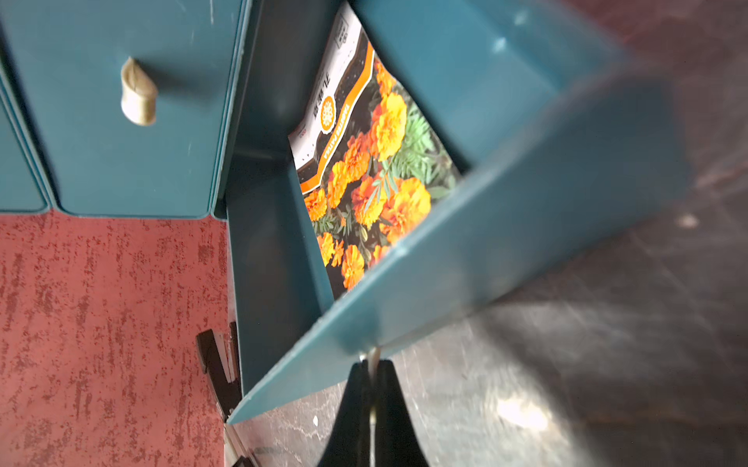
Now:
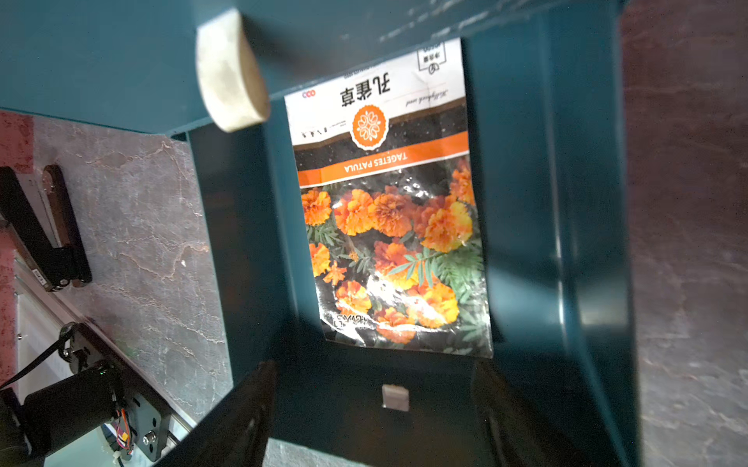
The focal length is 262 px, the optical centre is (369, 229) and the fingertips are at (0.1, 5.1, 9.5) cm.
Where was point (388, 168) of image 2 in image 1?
[344, 127]
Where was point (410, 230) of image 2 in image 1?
[369, 157]
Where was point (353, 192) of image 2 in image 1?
[333, 169]
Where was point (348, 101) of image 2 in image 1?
[316, 113]
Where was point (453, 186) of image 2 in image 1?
[381, 90]
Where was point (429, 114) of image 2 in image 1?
[351, 64]
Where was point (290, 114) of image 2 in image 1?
[294, 156]
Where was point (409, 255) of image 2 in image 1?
[375, 180]
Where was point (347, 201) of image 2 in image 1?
[332, 181]
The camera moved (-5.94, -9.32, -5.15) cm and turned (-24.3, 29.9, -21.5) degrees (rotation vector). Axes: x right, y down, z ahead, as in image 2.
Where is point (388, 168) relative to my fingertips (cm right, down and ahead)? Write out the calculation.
Same point in image 1: (344, 127)
Lens distortion: small
Without the rotation = (344, 127) rotated by (24.3, -29.9, 21.5) degrees = (242, -121)
Parallax in y = -121 − 168 = -289 px
Pixels from centre = -121 − 229 = -350 px
Depth = (focal length × move down − pixels from centre × move ahead) ÷ parallax = (262 × (-9.32) − (-350) × (-5.15)) ÷ (-289) = (-2441.84 − 1802.5) ÷ (-289) = -4244.34 ÷ (-289) = 14.7 cm
Right of the camera ≈ 1.1 cm
Down from the camera ≈ -3.2 cm
Offset = (right, down, depth) − fingertips = (1.1, -3.2, 14.7) − (0.1, 5.1, 9.5) = (1.0, -8.3, 5.2) cm
Is that point where the fingertips would close? no
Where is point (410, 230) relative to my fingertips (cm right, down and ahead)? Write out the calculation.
Same point in image 1: (369, 157)
Lens distortion: small
Without the rotation = (369, 157) rotated by (24.3, -29.9, 21.5) degrees = (267, -35)
Parallax in y = -35 − 230 = -265 px
Pixels from centre = -35 − 229 = -264 px
Depth = (focal length × move down − pixels from centre × move ahead) ÷ parallax = (262 × (-9.32) − (-264) × (-5.15)) ÷ (-265) = (-2441.84 − 1359.6) ÷ (-265) = -3801.44 ÷ (-265) = 14.3 cm
Right of the camera = (x − centre x) × depth ÷ focal length = (410 − 369) × 14.3 ÷ 262 = 2.2 cm
Down from the camera = (y − centre y) × depth ÷ focal length = (230 − 229) × 14.3 ÷ 262 = 0.1 cm
Offset = (right, down, depth) − fingertips = (2.2, 0.1, 14.3) − (0.1, 5.1, 9.5) = (2.1, -5.0, 4.8) cm
Is that point where the fingertips would close? no
